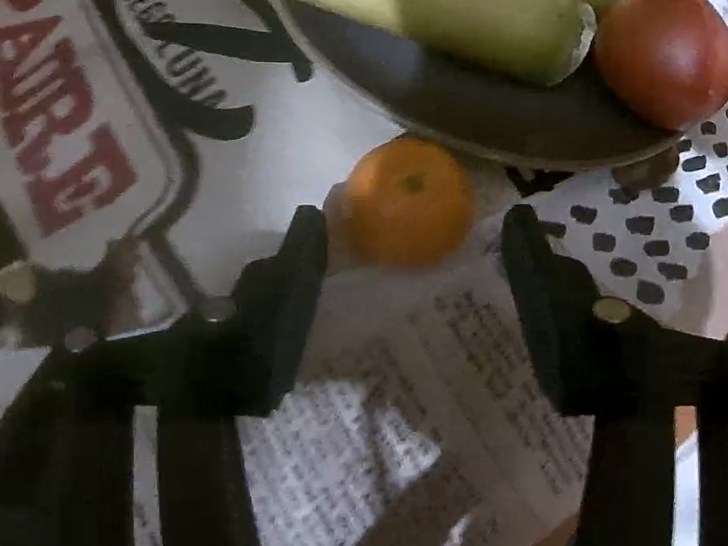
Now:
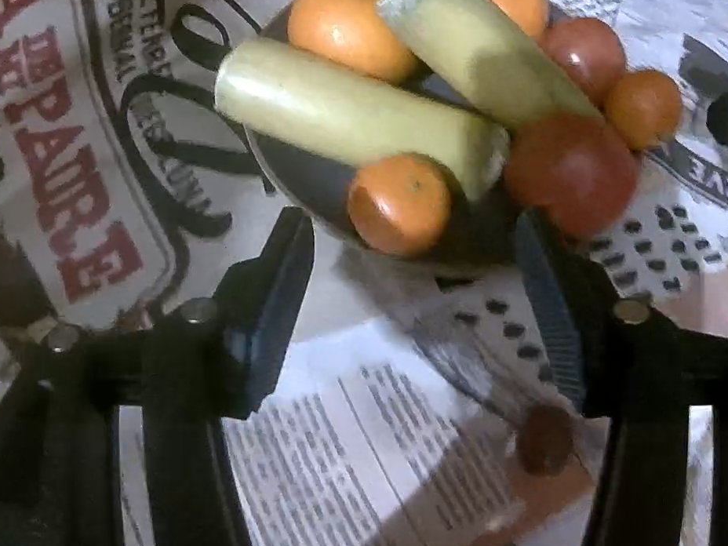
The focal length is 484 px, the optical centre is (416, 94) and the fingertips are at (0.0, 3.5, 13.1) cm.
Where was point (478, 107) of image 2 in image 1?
out of view
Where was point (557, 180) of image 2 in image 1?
[658, 57]
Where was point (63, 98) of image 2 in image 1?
out of view
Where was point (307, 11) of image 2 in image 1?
out of view
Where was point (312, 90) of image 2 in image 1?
out of view
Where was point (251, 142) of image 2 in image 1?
[282, 12]
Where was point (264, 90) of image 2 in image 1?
out of view
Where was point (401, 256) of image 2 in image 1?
[469, 144]
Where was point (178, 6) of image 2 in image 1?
out of view
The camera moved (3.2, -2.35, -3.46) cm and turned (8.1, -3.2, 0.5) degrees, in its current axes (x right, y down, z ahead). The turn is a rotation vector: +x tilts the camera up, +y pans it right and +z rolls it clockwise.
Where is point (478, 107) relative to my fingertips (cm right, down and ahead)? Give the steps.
Same point in image 1: out of view, so can't triangulate
Depth by eye ~ 19.7 cm
Right of the camera = (x - centre x) * depth / focal length = (478 - 416) * 19.7 / 484 = 2.5 cm
Down from the camera = (y - centre y) * depth / focal length = (107 - 94) * 19.7 / 484 = 0.5 cm
From the fingertips = (right, down, depth) - fingertips = (2.5, 0.5, 19.7) - (0.0, 3.5, 13.1) = (2.5, -3.0, 6.6) cm
If I closed now, would that point be between the fingertips? no
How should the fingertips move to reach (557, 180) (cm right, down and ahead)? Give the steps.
Same point in image 1: (658, 57)
Lens distortion: too large to triangulate
Depth by eye ~ 15.8 cm
Right of the camera ~ 4.8 cm
Down from the camera ~ 2.9 cm
From the fingertips = (right, down, depth) - fingertips = (4.8, 2.9, 15.8) - (0.0, 3.5, 13.1) = (4.8, -0.6, 2.7) cm
If I closed now, would that point be between the fingertips? no
